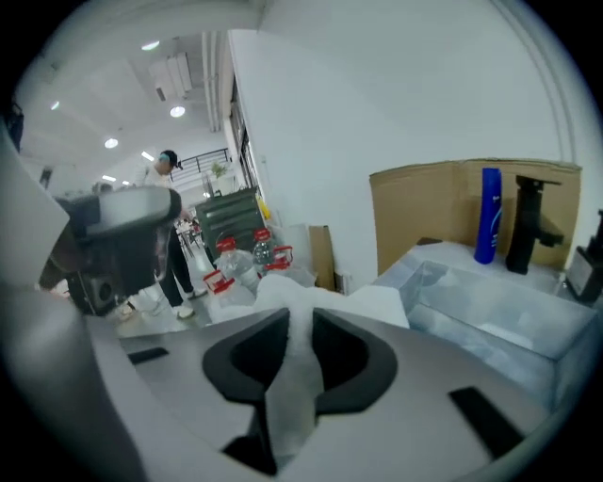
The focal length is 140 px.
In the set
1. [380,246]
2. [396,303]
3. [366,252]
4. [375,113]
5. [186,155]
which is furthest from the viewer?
[186,155]

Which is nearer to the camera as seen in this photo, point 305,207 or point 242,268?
point 242,268

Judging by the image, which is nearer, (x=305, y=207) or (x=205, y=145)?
(x=305, y=207)

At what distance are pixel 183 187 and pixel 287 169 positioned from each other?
5.57m

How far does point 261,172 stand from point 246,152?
91.78 inches

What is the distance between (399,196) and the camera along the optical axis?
1.285 feet

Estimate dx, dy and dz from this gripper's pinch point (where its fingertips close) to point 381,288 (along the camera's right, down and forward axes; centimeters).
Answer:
(14.2, 3.3, 11.0)

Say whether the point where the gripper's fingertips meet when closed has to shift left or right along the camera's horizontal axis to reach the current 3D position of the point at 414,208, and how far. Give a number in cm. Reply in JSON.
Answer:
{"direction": "right", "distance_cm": 34.4}

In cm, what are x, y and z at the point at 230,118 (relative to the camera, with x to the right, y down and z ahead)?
(-259.6, -438.1, 395.3)

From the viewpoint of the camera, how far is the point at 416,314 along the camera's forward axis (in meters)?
0.26

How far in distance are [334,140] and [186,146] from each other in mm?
6508

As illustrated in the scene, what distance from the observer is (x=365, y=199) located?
543mm

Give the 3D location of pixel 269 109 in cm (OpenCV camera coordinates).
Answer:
(-26.3, -107.0, 93.2)

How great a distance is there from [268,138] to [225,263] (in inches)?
45.57

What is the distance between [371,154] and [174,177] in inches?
254.97

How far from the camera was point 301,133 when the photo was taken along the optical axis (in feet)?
2.38

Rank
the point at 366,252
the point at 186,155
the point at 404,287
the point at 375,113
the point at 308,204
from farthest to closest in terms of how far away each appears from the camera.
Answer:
the point at 186,155 → the point at 308,204 → the point at 366,252 → the point at 375,113 → the point at 404,287

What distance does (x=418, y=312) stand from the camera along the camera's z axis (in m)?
0.26

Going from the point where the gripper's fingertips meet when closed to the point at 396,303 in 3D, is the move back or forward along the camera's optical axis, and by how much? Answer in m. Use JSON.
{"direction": "forward", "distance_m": 0.073}

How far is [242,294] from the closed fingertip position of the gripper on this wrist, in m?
0.72

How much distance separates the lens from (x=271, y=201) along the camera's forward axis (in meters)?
1.71

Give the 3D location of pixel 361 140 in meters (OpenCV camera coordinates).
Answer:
(0.223, -0.363, 0.448)

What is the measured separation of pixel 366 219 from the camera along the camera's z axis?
57.9 centimetres

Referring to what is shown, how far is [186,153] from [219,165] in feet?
17.76

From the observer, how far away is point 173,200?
8.3 centimetres

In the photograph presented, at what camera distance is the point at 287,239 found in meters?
0.98

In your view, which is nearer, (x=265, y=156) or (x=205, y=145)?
(x=265, y=156)
